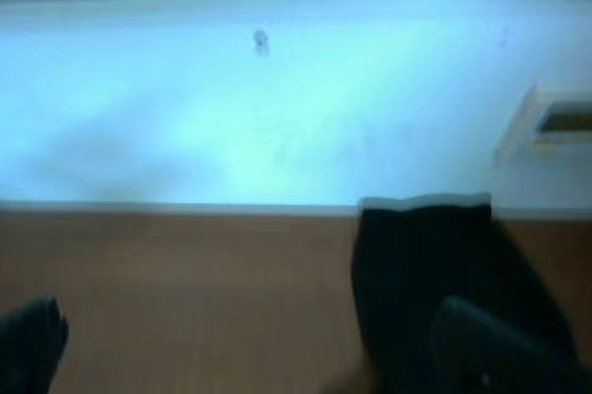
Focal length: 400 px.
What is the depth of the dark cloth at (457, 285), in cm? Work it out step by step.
True size ≈ 28.1 cm
Endpoints: (358, 312), (530, 266)
Size in the image = √((530 − 358)² + (312 − 266)²) = 178 px
Distance = focal length × true size / size in the image = 400 × 28.1 / 178 = 63.1 cm
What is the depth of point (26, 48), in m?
0.509
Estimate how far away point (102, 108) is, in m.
0.576
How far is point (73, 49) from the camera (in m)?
0.507
